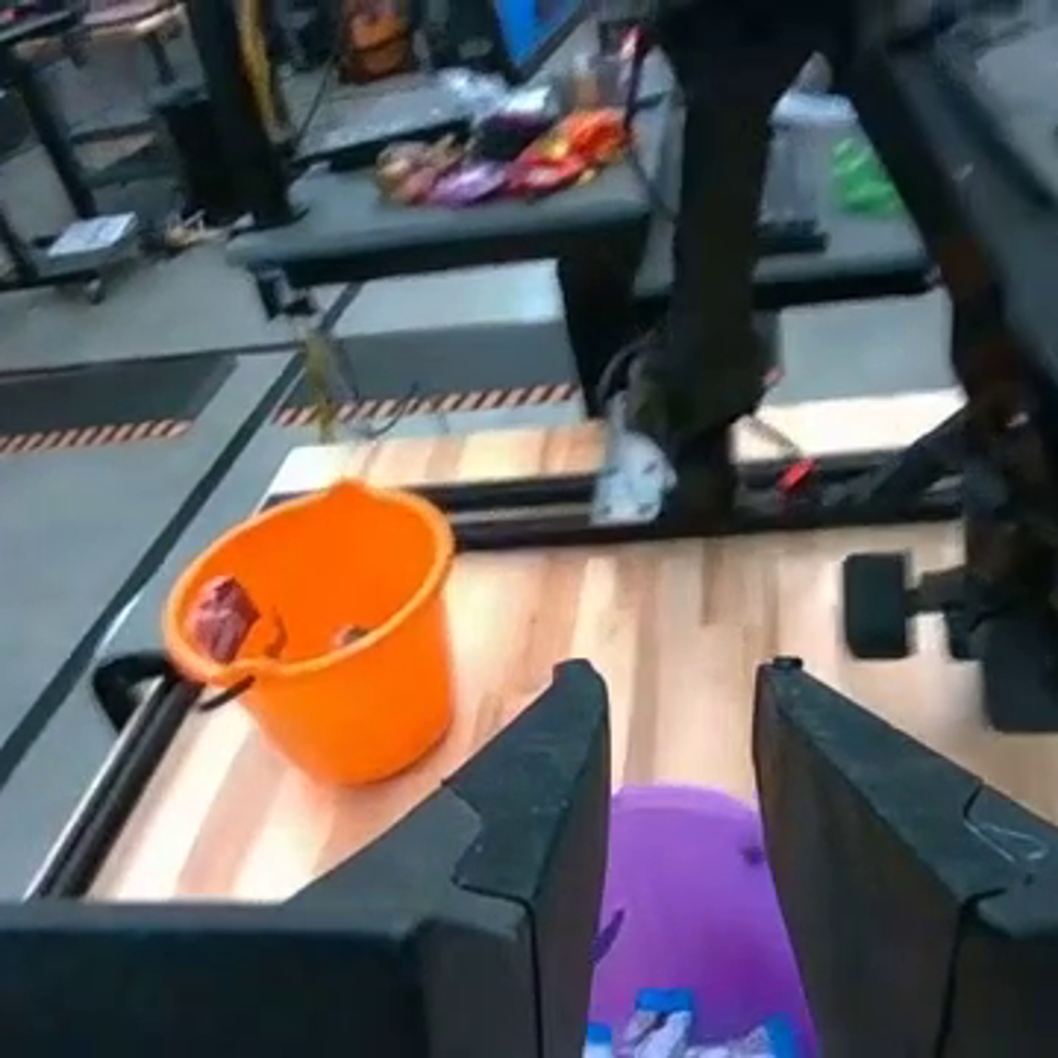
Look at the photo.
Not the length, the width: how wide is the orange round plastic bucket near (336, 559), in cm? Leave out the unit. 15.7
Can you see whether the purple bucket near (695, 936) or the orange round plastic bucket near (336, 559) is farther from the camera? orange round plastic bucket
